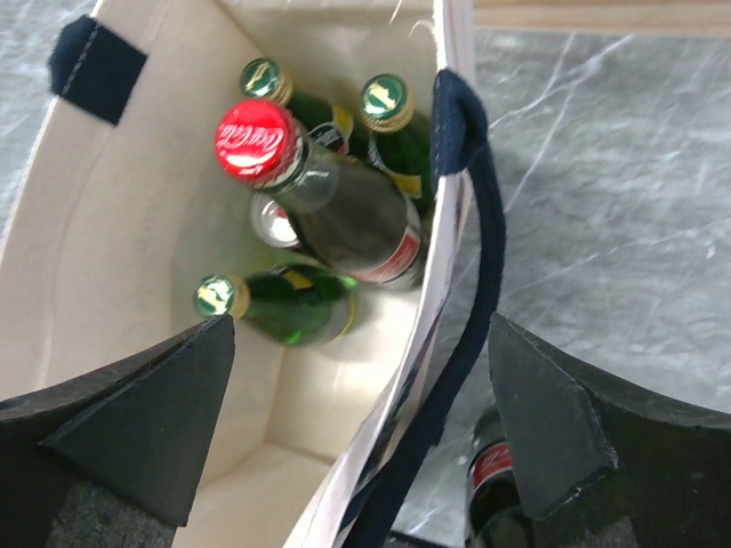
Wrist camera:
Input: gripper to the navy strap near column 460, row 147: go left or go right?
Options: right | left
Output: right
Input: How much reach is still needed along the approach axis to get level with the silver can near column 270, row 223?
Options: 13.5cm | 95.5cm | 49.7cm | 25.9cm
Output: 13.5cm
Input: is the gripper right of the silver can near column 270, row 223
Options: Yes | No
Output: Yes
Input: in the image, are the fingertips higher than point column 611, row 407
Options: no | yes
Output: yes
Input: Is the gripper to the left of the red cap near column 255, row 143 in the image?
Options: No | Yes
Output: No
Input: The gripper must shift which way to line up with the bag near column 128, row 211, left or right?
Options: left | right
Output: left
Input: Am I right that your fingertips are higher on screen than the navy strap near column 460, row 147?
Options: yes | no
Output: no
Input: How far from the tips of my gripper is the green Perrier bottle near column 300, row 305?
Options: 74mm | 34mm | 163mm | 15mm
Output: 163mm
